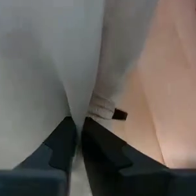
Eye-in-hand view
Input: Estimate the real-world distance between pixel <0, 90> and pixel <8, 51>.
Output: 3.3 centimetres
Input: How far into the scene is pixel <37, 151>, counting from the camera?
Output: 6.6 centimetres
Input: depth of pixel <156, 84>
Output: 19.1 centimetres
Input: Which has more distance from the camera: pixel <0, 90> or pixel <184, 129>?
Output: Pixel <184, 129>
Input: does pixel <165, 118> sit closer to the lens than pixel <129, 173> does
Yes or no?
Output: No
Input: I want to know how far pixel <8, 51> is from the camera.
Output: 16.1 centimetres
